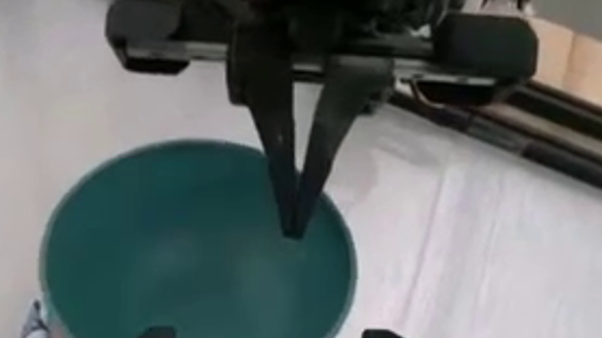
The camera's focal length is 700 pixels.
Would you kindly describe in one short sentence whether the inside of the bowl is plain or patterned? The inside of the bowl is plain, with no printed pattern.
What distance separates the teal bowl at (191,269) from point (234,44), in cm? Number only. 13.3
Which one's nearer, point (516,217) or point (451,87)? point (451,87)
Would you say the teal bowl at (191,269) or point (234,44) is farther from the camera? teal bowl at (191,269)
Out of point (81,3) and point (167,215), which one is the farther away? point (81,3)
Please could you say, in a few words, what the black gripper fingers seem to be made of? Probably hard black plastic
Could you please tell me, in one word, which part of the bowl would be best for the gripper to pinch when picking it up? Rim
